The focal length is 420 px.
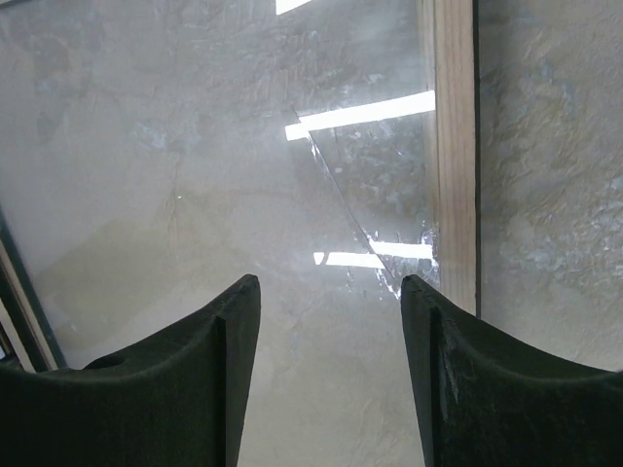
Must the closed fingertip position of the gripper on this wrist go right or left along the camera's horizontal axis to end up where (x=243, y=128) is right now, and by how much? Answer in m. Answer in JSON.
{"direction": "left", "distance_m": 0.038}

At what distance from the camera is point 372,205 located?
18.3 centimetres

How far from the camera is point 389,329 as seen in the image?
8.02 inches

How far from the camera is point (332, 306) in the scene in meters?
0.21

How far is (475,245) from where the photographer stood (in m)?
0.16

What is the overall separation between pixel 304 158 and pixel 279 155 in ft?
0.04

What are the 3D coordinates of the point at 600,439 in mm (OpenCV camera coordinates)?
(30, 22, 42)

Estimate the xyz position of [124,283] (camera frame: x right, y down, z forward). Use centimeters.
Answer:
(-12.0, 3.2, 27.6)

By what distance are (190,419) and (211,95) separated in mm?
155

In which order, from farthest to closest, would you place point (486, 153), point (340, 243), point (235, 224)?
1. point (235, 224)
2. point (340, 243)
3. point (486, 153)

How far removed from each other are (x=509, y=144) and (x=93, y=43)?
0.655 feet

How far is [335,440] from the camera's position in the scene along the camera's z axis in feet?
0.82

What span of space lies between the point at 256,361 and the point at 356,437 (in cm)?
7.3

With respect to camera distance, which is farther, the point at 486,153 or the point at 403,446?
the point at 403,446

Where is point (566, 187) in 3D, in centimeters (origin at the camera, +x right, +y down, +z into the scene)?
(9.3, -1.7, 14.8)

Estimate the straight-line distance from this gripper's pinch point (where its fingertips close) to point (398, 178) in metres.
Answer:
0.06

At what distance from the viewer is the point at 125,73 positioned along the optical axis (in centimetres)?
21.3

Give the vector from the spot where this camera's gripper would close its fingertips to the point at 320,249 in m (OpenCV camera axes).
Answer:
(-0.002, -0.010, 0.054)

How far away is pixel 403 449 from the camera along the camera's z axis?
22.9 centimetres

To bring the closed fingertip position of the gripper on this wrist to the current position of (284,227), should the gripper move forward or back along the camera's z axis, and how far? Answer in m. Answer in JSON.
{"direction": "forward", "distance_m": 0.058}

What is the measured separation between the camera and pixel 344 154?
0.18 metres

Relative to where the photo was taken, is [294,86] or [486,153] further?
[294,86]

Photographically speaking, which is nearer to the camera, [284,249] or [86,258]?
[284,249]

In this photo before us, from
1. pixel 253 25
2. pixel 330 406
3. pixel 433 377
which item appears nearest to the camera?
pixel 433 377

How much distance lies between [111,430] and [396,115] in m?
0.14

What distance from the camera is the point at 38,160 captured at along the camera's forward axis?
0.27 metres
